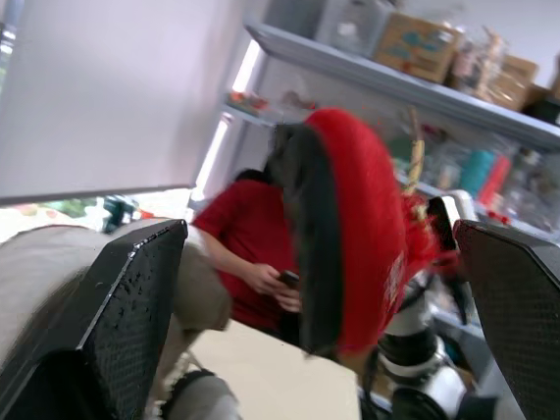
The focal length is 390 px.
In terms of distance to the camera, which is greater: the surface at <159, 243> or the surface at <393, 409>?
The surface at <393, 409>
How far does the surface at <126, 357> lie from the point of view of this shot (mm)?
About 68 mm
Please tell me the depth of the surface at <120, 292> as seen from the camera. Answer in mm.
About 67 mm
Please give distance of the surface at <393, 409> from the surface at <159, 243>. Answer in mm.
About 402 mm
Does the surface at <554, 309> lie farther from the camera than the surface at <173, 274>? True or false?
False
How far away from the viewer does the surface at <497, 317> sit (mm)?
About 83 mm
In three-dimensional space, how far apart are the surface at <173, 274> and the surface at <554, 309> (mm)?
About 80 mm
